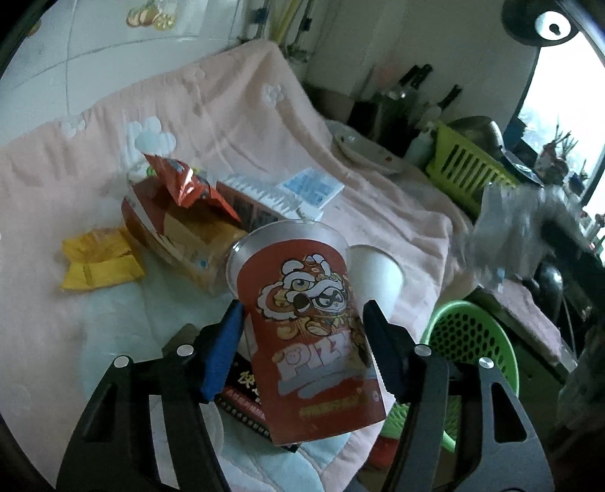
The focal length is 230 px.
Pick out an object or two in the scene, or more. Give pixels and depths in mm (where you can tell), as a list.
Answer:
- dark printed packet [242, 401]: 136 mm
- red pizza-print cup [306, 329]: 95 mm
- orange snack bag [182, 182]: 142 mm
- yellow wrapper [98, 261]
- torn brown carton [178, 231]: 175 mm
- white cup [378, 273]: 196 mm

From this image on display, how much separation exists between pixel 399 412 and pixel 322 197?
0.34m

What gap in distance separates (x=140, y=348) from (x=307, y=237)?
6.81 inches

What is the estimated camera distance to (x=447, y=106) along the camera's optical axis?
583 mm

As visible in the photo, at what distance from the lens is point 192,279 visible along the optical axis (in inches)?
7.55

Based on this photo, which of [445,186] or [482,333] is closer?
[482,333]

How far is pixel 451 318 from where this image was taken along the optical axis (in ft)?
1.13

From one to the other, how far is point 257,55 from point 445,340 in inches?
27.02

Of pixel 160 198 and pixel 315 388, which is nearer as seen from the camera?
pixel 315 388

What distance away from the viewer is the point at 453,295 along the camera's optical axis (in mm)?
344

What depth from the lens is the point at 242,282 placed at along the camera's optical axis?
0.12m

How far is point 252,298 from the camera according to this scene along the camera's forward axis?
4.46 inches

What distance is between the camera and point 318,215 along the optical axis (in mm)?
225

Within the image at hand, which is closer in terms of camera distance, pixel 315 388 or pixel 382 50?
pixel 315 388

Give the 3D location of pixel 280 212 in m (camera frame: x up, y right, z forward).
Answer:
(0.028, -0.022, 0.208)

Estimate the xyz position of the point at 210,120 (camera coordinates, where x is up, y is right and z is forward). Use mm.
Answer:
(220, -168, 349)

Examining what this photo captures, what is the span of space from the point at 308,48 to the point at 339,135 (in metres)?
0.29

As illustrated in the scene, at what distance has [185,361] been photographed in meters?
0.07
